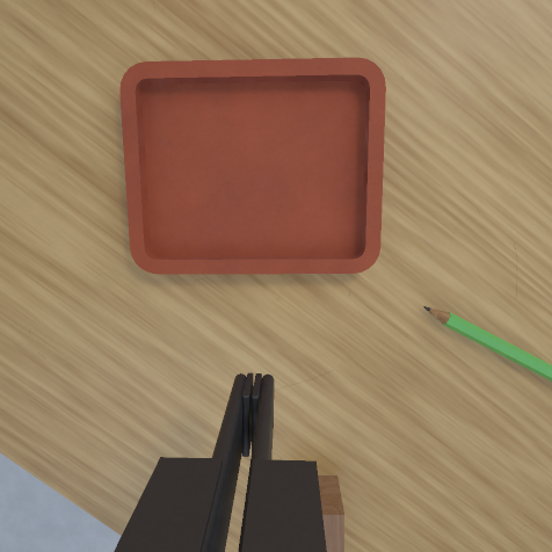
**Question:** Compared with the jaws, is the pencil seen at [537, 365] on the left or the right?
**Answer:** My answer: right.

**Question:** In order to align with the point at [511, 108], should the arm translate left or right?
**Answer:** Easy: right.

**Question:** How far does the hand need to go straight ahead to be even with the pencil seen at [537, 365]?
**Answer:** 5.9 centimetres ahead.

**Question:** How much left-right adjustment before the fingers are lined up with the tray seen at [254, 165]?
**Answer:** About 0.4 centimetres to the left.

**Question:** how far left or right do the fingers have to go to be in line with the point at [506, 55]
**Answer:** Around 11.2 centimetres to the right.

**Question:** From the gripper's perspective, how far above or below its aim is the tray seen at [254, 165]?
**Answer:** About 8.7 centimetres up.

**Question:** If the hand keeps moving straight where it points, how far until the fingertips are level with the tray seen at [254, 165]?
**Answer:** Roughly 6.8 centimetres.

